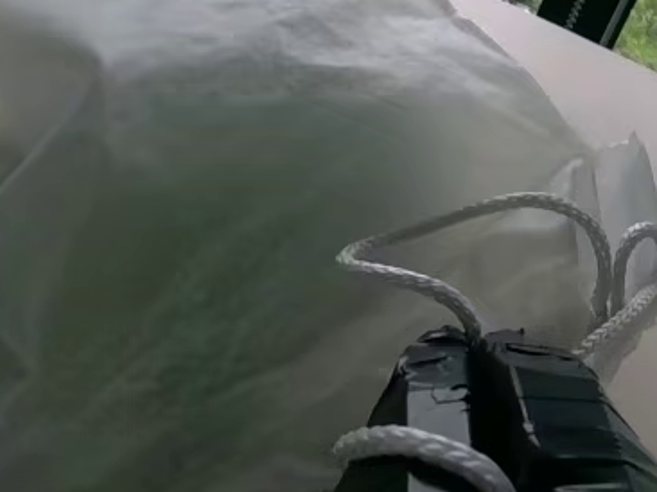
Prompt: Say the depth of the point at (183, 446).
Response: Estimated at 113mm.

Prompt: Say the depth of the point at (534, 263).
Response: Estimated at 119mm.

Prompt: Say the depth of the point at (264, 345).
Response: Estimated at 117mm.

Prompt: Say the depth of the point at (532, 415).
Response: Estimated at 66mm.

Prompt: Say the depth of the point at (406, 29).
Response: Estimated at 153mm.

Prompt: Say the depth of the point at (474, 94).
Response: Estimated at 142mm.

